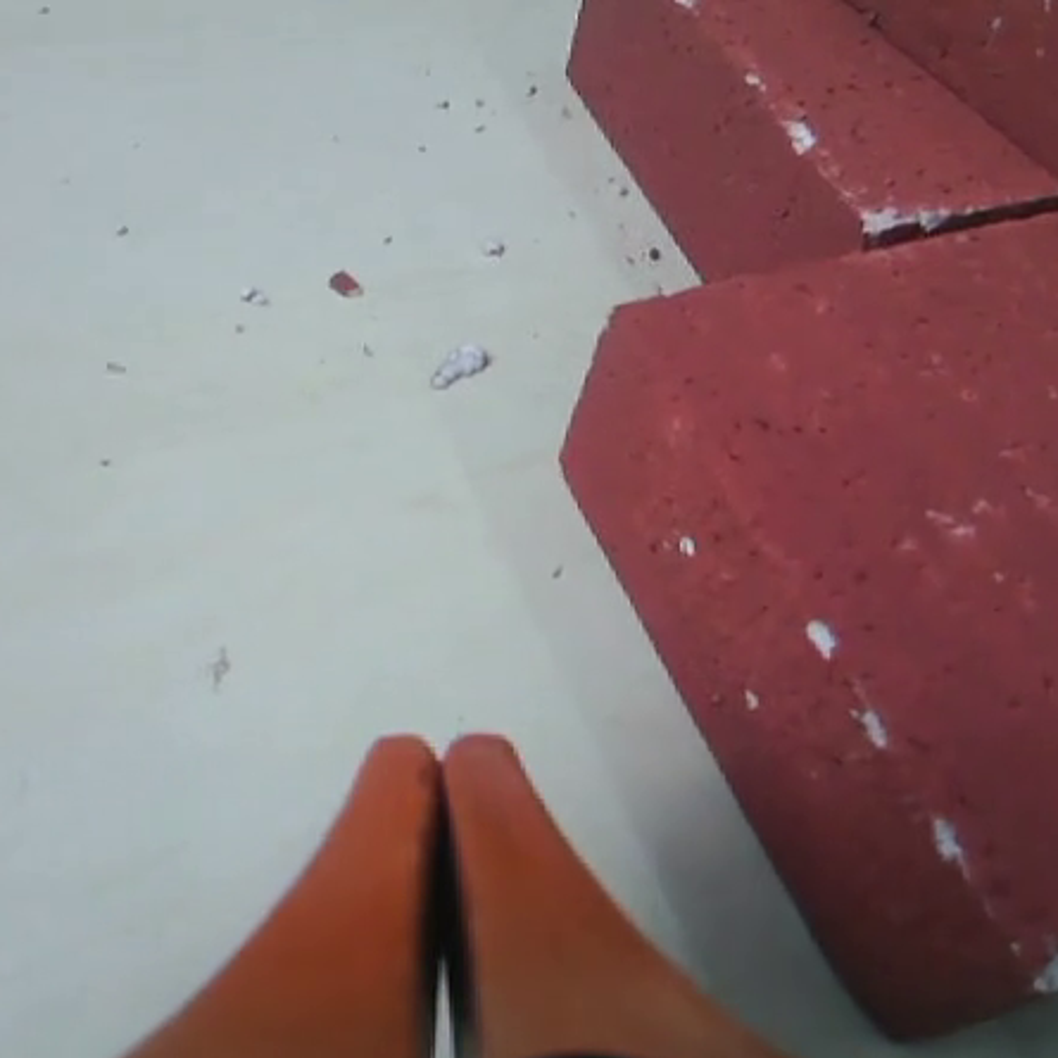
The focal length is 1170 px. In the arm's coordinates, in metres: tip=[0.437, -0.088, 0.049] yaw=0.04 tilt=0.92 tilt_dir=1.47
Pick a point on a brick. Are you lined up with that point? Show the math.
Brick: at (883, 486)
Spot straight below the gripper: (353, 968)
Error right in the image ≈ 0.075 m
Error up in the image ≈ 0.065 m
Image right, in the arm's axes = (cos(yaw), sin(yaw)) = (cos(0.04), sin(0.04)) = (0.999, 0.040)
Image up, in the arm's axes = (-sin(yaw), cos(yaw)) = (-0.040, 0.999)
Move = error right × image right + error up × image up = 0.075 × (0.999, 0.040) + 0.065 × (-0.040, 0.999) = (0.072, 0.068) m
Goal = tip + move = (0.437, -0.088) + (0.072, 0.068) = (0.509, -0.020) m
Length of the move = √(0.072² + 0.068²) = 0.099 m
Lined up (within 0.02 m)? 0.099 ≥ 0.02, so no
